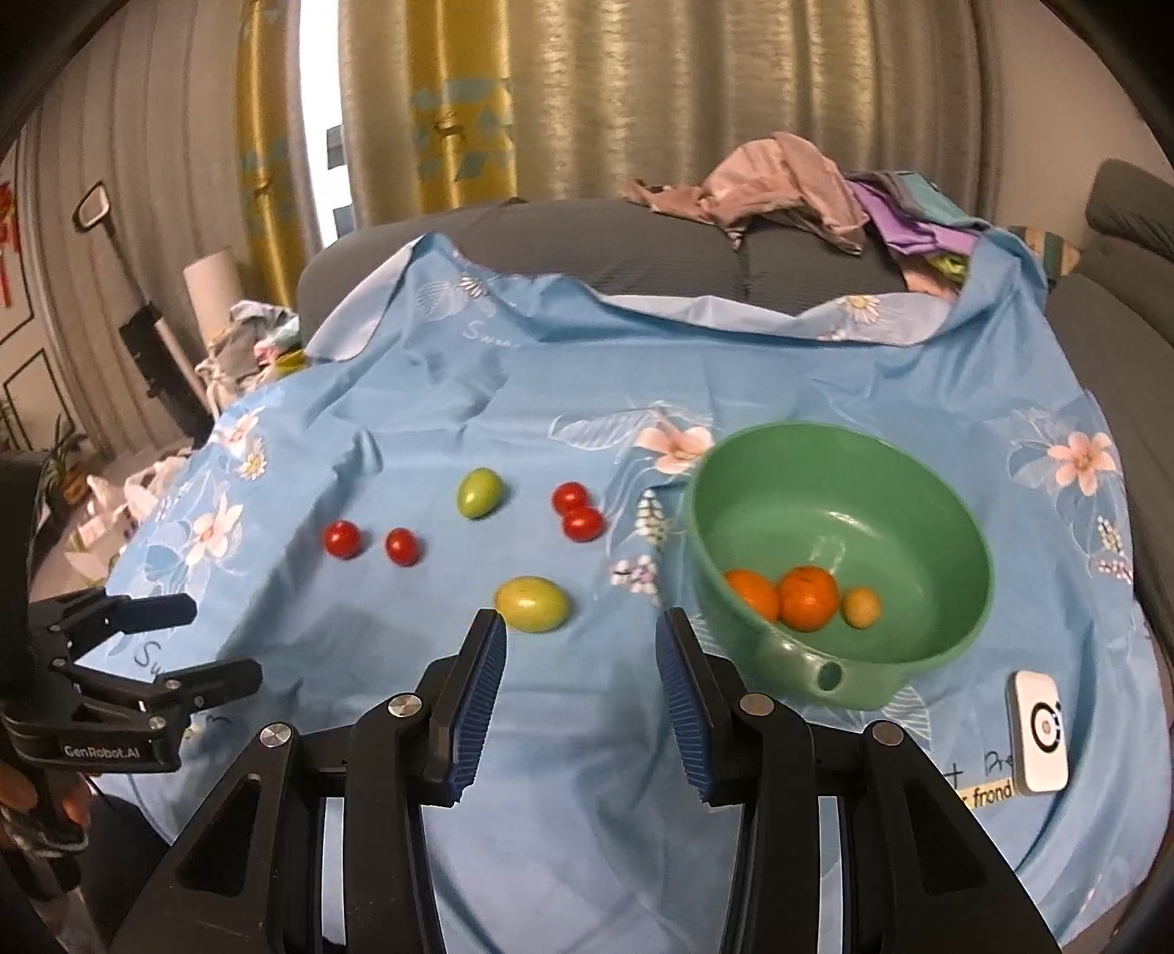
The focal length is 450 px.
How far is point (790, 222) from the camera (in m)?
0.541
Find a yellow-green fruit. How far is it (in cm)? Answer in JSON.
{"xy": [533, 604], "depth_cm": 26.2}
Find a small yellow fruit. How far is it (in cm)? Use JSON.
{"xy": [861, 607], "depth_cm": 25.2}
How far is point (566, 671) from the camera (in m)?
0.246
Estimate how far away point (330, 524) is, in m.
0.349
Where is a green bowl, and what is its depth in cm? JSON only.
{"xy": [844, 558], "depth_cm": 29.8}
